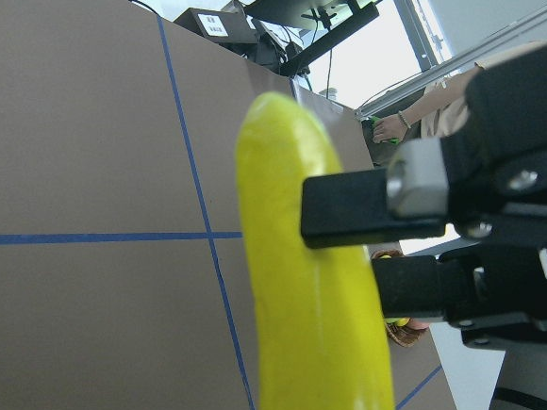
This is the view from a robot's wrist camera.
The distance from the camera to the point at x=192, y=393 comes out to five hundred thirty-five millimetres.
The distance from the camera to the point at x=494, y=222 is one hundred twenty-four millimetres.
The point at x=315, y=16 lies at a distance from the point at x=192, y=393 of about nine hundred thirty-seven millimetres.
